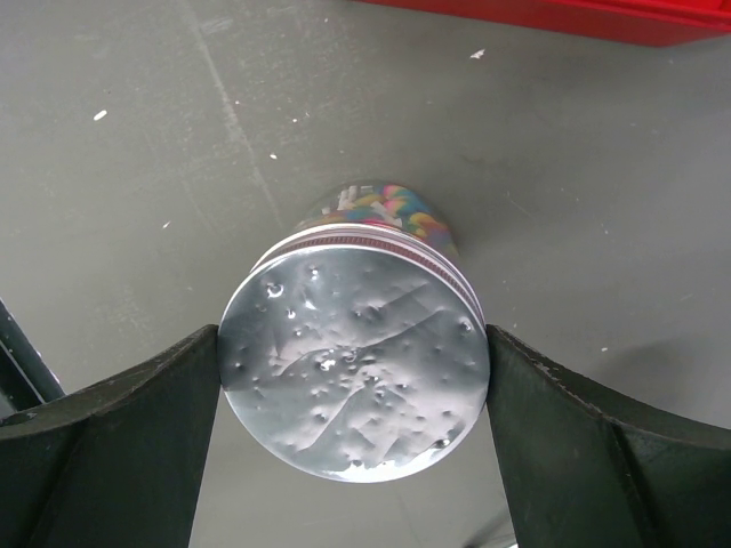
Prompt: Could a parallel gripper set to 10 cm close around the dimpled silver lid seen at column 354, row 360? Answer yes or no.
Response: Yes.

Prompt: Work out how far the dimpled silver lid seen at column 354, row 360 is from the red tray seen at column 635, row 22.
Response: 15 cm.

Prompt: Which one is more in the foreground, the dimpled silver lid seen at column 354, row 360 or the red tray seen at column 635, row 22?
Response: The dimpled silver lid.

